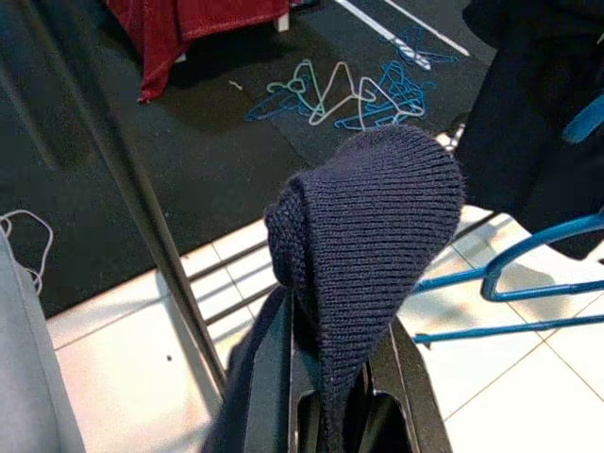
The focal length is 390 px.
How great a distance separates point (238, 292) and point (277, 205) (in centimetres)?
88.2

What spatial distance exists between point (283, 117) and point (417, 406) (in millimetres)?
1332

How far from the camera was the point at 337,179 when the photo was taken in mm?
81

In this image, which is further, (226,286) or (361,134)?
(226,286)

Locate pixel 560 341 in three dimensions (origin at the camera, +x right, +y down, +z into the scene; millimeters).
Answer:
(610, 279, 905)

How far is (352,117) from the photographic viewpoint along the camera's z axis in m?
1.35

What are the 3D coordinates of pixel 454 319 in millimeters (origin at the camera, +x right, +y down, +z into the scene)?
(364, 231, 924)

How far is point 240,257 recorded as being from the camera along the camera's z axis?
39.19 inches

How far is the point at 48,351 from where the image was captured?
646 mm

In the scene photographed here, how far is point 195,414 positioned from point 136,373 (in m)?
0.16

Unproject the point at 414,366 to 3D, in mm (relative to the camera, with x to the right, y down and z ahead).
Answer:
(21, 27, 72)

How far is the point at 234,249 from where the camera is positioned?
101.3 centimetres

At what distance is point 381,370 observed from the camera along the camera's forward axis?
0.230 feet

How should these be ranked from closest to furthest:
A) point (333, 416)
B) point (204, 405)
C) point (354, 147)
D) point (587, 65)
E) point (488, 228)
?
point (333, 416) < point (354, 147) < point (587, 65) < point (204, 405) < point (488, 228)

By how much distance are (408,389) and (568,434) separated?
38.85 inches

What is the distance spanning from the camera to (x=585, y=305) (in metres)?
0.96

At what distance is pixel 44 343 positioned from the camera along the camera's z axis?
631 mm

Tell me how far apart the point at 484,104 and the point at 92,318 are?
93.9 centimetres

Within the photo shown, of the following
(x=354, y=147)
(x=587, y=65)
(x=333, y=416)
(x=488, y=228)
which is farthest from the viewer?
(x=488, y=228)

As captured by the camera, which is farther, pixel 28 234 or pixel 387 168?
pixel 28 234

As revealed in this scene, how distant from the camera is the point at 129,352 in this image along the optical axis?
0.84 metres

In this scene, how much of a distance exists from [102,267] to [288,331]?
1.02m

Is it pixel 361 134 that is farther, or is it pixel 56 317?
pixel 56 317
